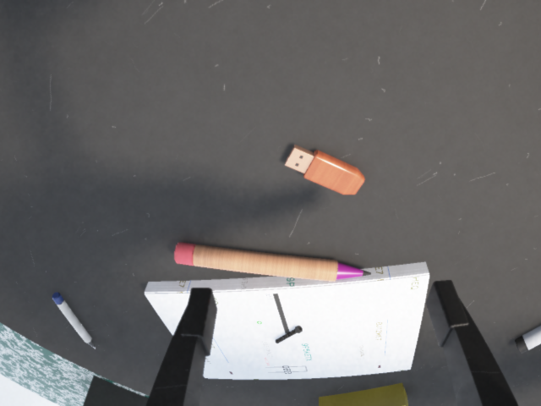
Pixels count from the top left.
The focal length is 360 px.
**Question:** The spot at pixel 341,0: less than 10 inches from camera? Reply YES or NO.
**Answer:** YES.

**Question:** How much distance lies between the plug near 325,170 and the book near 326,316, point to point? Round it. Write numbers in words.
**Answer:** Five inches.

**Question:** Could you estimate how far the bolt near 289,334 is from the camera? Round it. Write numbers in words.
**Answer:** Eleven inches.

**Question:** How far away from the viewer does the plug near 325,170 sit? Round it. Write numbers in words.
**Answer:** Seven inches.

